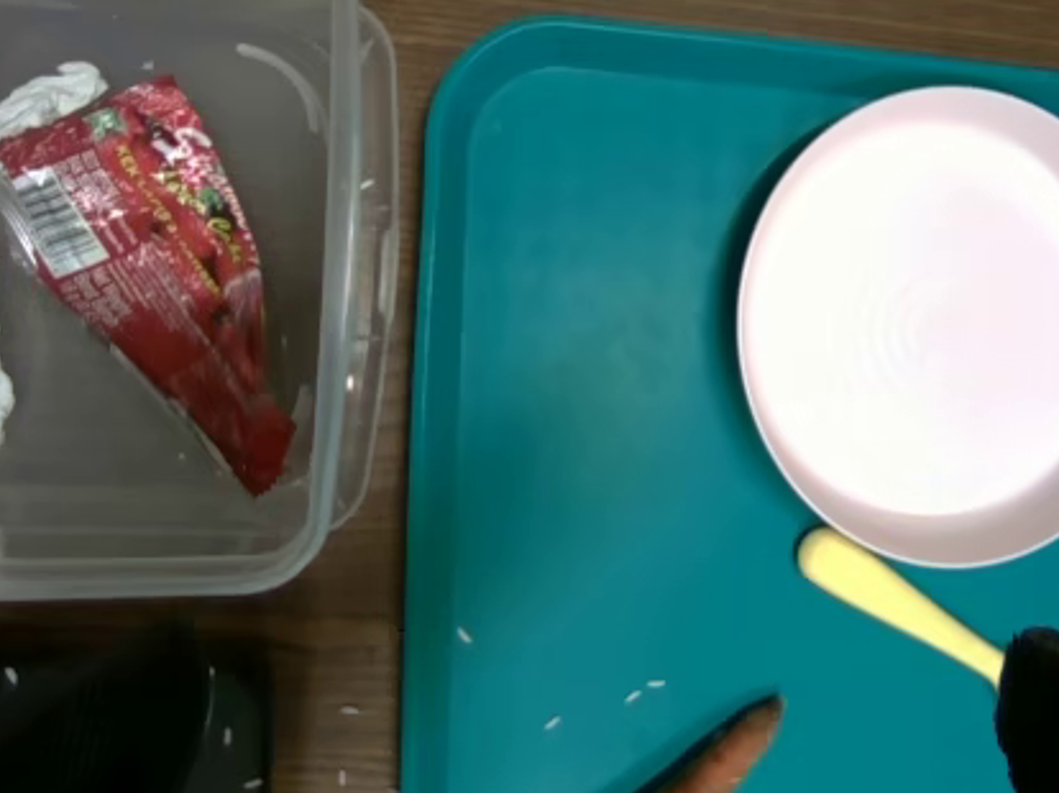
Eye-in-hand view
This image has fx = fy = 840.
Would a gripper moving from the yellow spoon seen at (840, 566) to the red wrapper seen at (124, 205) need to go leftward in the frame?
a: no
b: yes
b
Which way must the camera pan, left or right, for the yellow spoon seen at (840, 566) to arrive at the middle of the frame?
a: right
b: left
a
